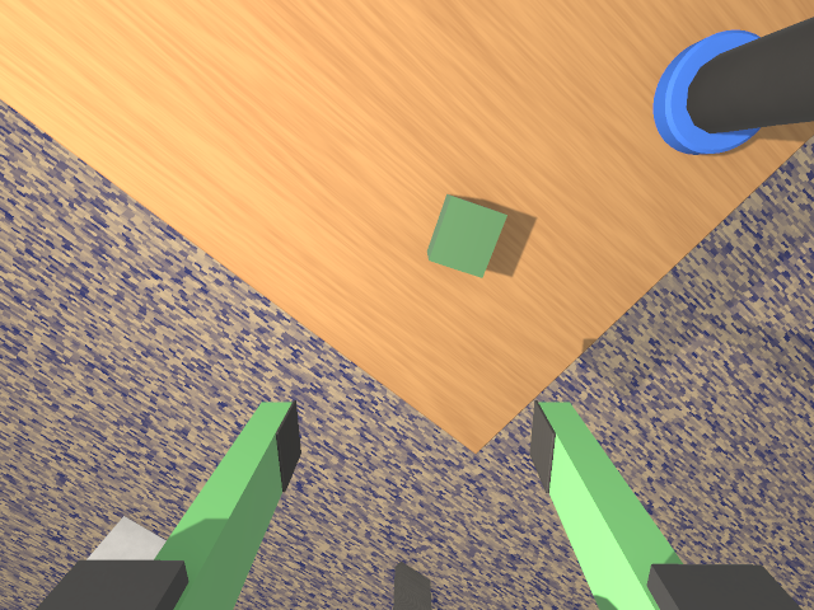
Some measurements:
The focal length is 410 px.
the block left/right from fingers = 1.6 inches right
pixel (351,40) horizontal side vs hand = left
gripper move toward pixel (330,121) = 2.9 inches left, 5.4 inches up and 9.8 inches forward
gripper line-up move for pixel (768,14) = 11.1 inches right and 8.5 inches up
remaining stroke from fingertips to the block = 8.0 inches
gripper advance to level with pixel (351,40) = 9.8 inches
